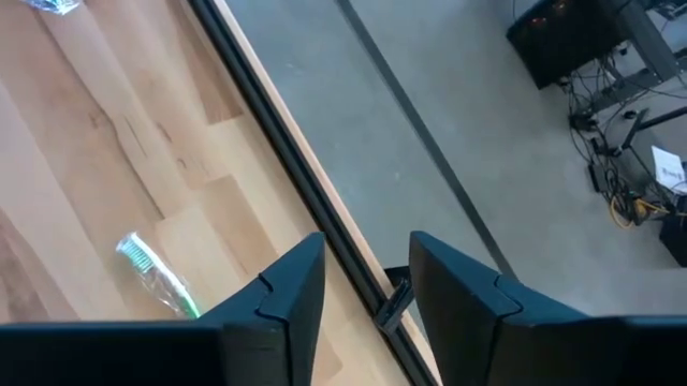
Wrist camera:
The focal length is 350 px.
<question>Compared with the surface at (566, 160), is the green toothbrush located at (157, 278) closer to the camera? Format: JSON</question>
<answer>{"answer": true}</answer>
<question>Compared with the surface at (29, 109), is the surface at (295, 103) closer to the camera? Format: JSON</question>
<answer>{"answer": false}</answer>
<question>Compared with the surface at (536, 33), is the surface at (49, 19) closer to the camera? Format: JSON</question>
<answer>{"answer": true}</answer>
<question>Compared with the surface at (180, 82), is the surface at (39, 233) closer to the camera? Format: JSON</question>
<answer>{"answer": true}</answer>
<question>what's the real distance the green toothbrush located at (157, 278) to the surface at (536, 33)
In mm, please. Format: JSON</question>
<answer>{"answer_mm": 2575}</answer>
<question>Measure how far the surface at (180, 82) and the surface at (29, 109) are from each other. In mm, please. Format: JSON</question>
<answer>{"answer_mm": 126}</answer>
